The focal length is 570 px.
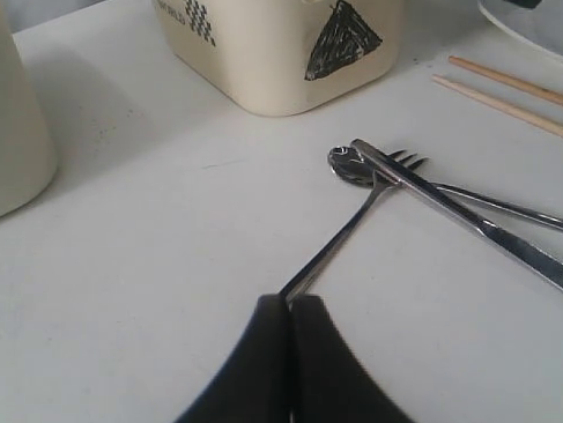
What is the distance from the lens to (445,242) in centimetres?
33.5

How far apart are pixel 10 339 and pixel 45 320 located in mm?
19

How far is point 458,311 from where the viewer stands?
298mm

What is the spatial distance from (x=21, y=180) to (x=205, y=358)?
195 mm

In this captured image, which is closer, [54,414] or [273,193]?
[54,414]

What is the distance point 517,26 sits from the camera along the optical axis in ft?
1.627

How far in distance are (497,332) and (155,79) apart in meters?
0.383

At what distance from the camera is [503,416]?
0.835 feet

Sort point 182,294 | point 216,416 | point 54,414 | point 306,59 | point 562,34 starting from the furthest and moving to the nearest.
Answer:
point 562,34 > point 306,59 > point 182,294 > point 54,414 > point 216,416

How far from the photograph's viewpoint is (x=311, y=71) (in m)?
0.427

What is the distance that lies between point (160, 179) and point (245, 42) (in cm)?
11.7

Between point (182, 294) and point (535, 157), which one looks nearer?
point (182, 294)

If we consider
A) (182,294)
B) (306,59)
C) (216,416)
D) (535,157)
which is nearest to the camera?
(216,416)

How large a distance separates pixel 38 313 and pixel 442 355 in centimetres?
22.3

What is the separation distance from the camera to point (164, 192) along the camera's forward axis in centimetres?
40.2

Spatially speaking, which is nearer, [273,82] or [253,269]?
[253,269]

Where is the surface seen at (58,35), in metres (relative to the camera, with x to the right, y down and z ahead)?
(-0.252, -0.200, 0.640)

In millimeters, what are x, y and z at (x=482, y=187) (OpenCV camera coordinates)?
(129, -15, 366)

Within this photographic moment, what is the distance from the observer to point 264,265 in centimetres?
33.8

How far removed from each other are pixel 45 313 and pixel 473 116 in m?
0.322

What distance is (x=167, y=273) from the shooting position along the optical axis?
0.343 meters

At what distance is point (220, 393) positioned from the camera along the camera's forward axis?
0.081 meters

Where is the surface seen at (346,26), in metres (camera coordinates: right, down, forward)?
(0.048, -0.138, 0.418)
